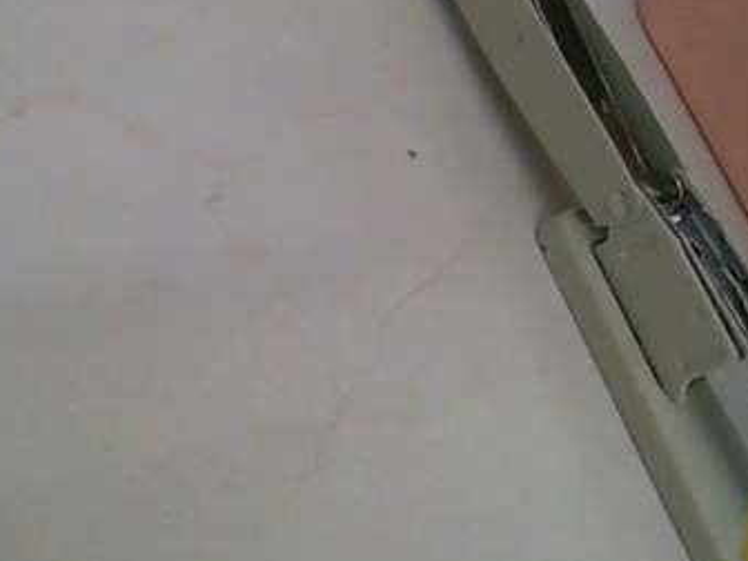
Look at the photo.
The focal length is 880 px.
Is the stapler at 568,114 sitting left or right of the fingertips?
Right
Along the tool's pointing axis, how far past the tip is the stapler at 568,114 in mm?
About 125 mm
